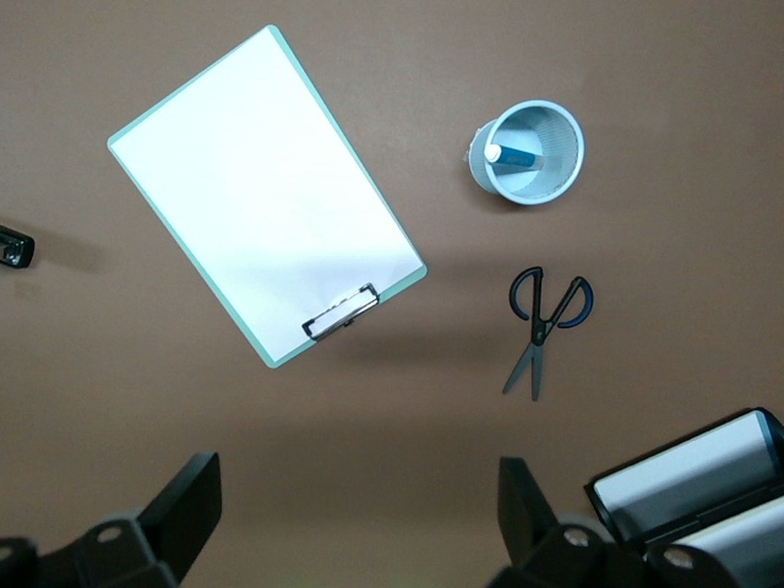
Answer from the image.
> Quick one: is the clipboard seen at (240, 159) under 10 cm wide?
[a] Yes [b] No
b
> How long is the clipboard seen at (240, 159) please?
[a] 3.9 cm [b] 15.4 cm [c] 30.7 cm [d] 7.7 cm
c
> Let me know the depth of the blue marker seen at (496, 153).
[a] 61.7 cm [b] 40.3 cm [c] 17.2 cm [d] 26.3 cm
b
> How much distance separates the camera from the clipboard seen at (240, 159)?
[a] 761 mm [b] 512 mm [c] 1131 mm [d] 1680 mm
b
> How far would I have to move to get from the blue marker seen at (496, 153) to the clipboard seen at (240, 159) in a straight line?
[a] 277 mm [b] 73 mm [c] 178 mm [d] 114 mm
a
